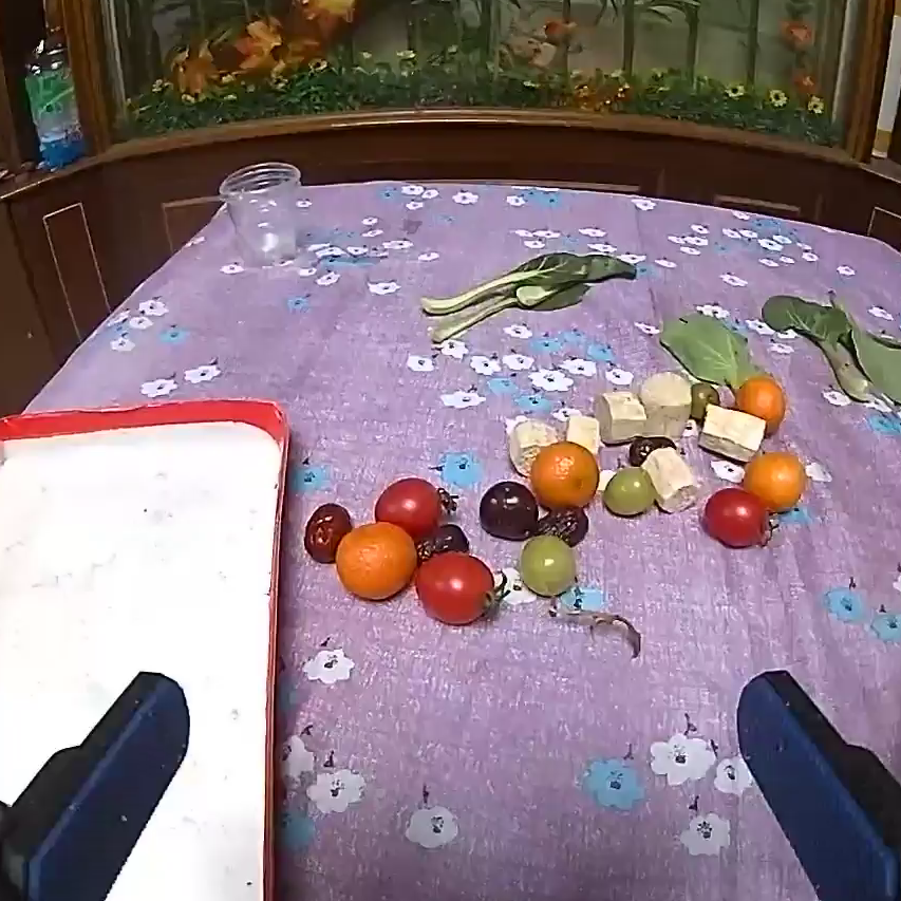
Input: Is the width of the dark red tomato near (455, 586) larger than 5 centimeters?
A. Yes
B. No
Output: B.
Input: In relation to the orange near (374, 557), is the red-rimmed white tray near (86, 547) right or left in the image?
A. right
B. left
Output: B.
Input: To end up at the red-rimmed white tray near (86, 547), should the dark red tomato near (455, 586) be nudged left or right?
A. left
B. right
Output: A.
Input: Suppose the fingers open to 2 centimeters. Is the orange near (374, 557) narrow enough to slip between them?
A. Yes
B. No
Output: B.
